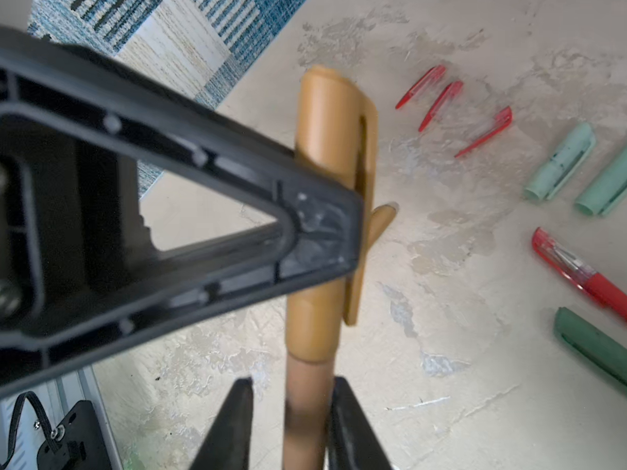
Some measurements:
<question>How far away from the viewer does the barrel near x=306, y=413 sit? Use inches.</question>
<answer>3.6</answer>
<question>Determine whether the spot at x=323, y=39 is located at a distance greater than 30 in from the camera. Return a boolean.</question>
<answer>false</answer>
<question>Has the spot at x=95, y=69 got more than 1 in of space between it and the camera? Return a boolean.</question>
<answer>true</answer>
